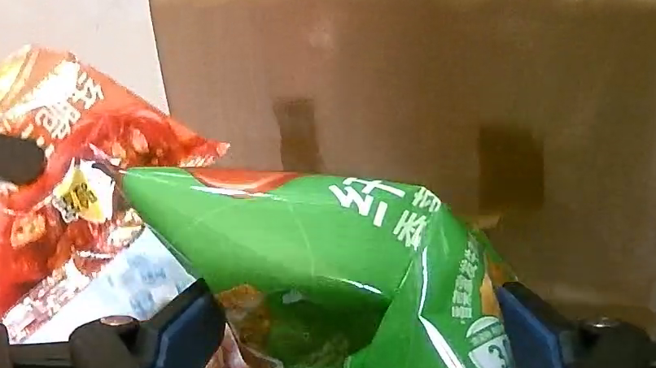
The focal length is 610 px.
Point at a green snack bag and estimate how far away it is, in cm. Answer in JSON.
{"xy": [354, 292], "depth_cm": 11.3}
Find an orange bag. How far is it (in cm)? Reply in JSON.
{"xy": [10, 237], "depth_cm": 21.4}
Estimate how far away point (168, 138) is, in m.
0.256
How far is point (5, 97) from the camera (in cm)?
24.4
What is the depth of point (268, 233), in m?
0.120
